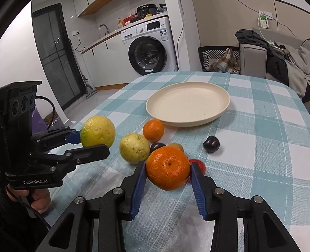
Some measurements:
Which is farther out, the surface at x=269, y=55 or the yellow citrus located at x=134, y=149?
surface at x=269, y=55
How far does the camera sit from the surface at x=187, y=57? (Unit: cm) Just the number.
115.7
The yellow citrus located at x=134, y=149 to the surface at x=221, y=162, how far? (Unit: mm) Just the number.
129
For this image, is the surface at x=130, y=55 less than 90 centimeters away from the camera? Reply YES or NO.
NO
